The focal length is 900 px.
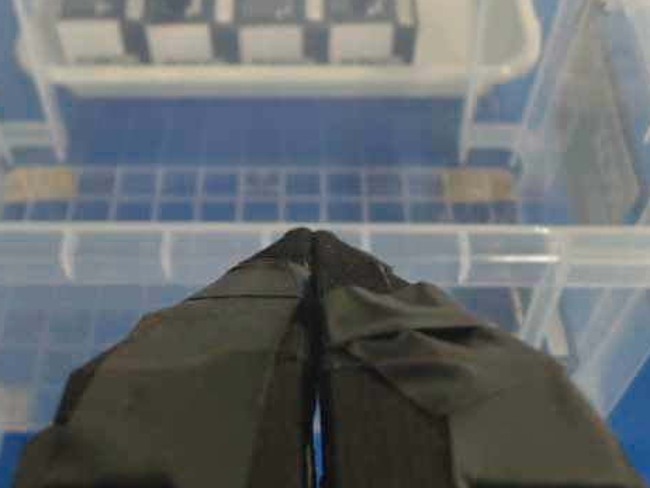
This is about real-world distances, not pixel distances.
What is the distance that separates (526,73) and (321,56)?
0.099 m

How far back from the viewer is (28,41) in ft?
1.365

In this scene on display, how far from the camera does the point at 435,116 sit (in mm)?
458

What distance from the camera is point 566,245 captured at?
0.278 meters

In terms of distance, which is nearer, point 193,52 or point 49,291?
point 49,291

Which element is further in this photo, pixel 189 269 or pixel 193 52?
pixel 193 52

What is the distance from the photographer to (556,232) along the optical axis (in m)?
0.279

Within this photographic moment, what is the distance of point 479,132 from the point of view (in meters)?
0.457

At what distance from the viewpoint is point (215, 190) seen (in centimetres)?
46.3

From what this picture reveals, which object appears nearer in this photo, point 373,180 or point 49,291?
point 49,291

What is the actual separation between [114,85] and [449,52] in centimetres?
16.6

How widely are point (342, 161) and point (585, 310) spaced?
0.608 feet

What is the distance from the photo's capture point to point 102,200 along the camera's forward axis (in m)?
0.458

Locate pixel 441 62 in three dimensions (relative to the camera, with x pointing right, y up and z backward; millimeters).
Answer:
(56, 88, -432)

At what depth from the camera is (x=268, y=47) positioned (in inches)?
16.98

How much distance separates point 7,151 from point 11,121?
1.6 cm

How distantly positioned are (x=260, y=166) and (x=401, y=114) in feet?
0.257

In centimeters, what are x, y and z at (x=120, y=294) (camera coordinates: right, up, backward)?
(-6.9, -1.7, -30.3)

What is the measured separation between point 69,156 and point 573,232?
28.5 centimetres

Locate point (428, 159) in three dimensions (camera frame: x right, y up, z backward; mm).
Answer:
(54, 44, -469)

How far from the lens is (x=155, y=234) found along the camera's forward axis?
0.274 m
